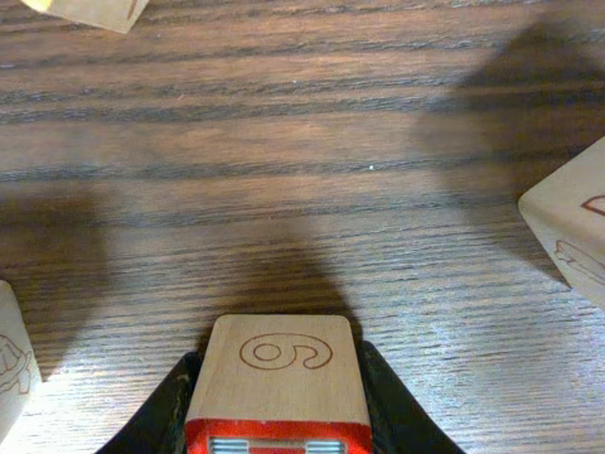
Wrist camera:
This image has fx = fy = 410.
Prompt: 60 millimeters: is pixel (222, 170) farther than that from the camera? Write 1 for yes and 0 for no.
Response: 1

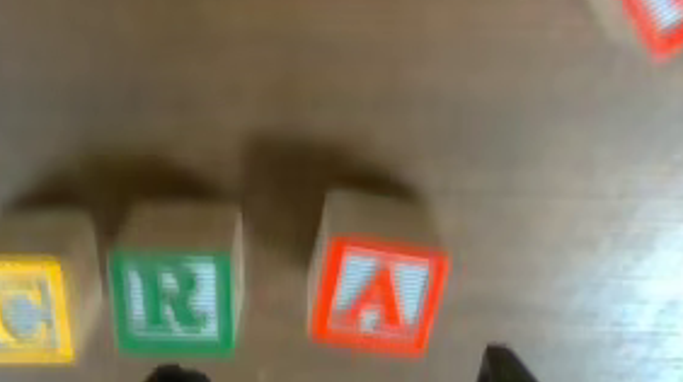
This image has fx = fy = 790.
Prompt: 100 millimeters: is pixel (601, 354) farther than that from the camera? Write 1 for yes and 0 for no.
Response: 1

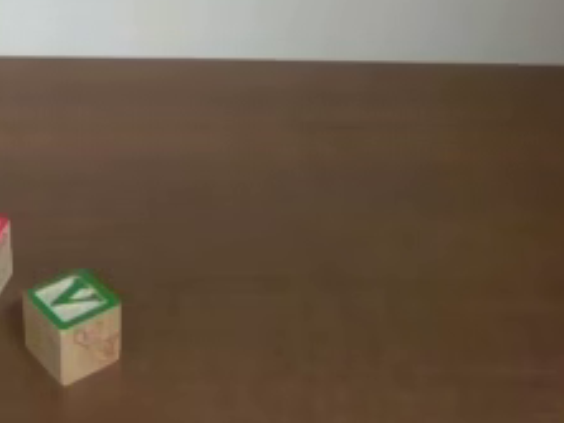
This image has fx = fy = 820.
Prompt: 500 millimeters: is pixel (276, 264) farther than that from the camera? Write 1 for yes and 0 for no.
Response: 0

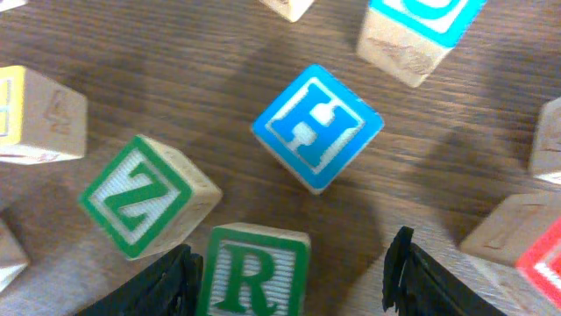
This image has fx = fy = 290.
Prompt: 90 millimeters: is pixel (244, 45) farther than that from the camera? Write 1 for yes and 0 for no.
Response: 1

